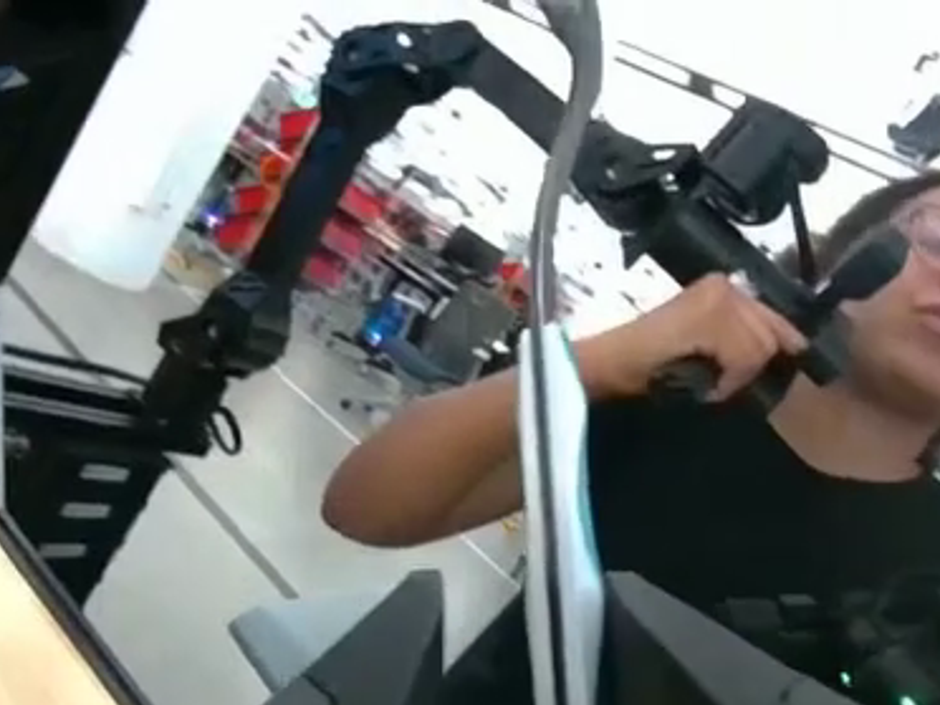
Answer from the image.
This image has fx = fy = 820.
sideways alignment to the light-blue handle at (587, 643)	0.007 meters to the right
